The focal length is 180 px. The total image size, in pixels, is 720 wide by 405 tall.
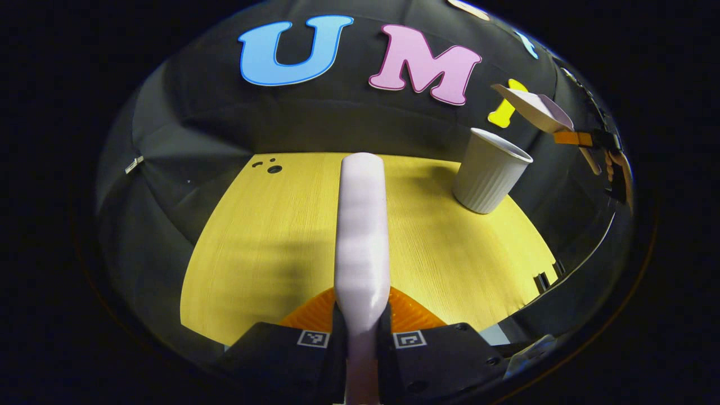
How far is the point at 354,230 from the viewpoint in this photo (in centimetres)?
11.9

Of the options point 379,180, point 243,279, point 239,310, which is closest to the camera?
point 379,180

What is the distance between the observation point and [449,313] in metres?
0.26

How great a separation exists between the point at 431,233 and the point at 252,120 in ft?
2.16

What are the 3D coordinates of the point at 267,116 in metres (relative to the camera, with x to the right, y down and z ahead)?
(-0.296, -0.325, 0.455)

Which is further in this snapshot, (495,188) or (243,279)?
(495,188)

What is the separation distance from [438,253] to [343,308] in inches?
13.16

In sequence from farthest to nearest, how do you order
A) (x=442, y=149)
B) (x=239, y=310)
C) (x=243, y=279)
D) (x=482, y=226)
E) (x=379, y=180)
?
(x=442, y=149) → (x=482, y=226) → (x=243, y=279) → (x=239, y=310) → (x=379, y=180)

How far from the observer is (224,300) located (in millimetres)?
223

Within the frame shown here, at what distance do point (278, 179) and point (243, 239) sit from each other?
10.15 inches

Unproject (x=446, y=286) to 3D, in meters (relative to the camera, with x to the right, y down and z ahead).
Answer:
(0.177, 0.186, 0.305)

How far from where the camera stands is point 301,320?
3.28 inches

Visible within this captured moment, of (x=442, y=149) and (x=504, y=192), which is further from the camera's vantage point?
(x=442, y=149)

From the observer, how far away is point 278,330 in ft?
0.20

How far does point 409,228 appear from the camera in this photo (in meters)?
0.42

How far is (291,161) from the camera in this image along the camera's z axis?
1.990ft

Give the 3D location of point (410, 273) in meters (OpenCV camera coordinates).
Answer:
(0.102, 0.152, 0.327)

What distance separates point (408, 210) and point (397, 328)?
40.9cm

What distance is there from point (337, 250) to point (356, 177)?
2.51 inches

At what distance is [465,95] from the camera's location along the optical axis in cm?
40.8

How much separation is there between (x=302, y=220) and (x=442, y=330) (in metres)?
0.39

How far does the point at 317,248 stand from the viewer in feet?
1.16

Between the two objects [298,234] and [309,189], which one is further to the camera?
[309,189]
